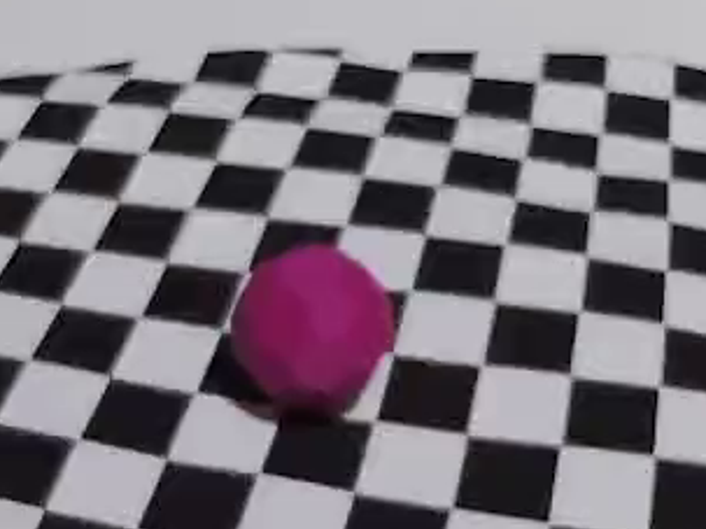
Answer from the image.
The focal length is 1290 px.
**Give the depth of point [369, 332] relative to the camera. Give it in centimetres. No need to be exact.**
26 centimetres.

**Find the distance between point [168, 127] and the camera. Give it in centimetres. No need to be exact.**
35 centimetres.

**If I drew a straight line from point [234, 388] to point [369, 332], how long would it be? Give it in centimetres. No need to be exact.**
4 centimetres.

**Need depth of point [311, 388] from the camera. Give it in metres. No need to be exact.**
0.26 metres.

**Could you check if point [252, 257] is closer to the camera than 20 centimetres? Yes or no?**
No.

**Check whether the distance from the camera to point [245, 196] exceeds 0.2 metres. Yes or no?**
Yes.

